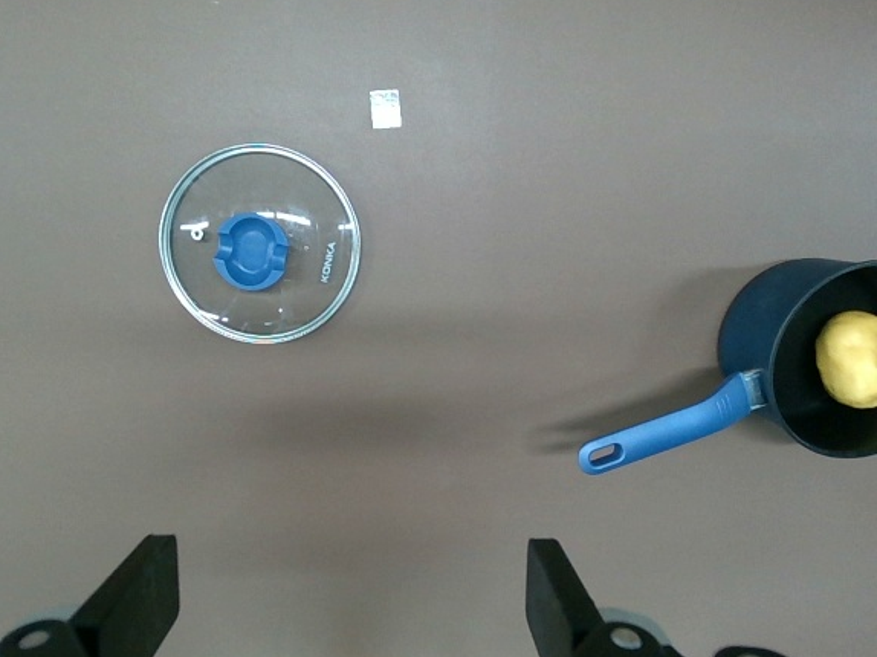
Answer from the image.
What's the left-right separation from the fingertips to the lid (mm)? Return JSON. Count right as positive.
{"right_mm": -95}
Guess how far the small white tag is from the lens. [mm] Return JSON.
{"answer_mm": 499}
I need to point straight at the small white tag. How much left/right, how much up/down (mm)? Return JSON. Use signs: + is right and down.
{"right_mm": 4, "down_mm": -219}
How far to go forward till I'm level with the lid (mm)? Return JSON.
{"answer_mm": 316}
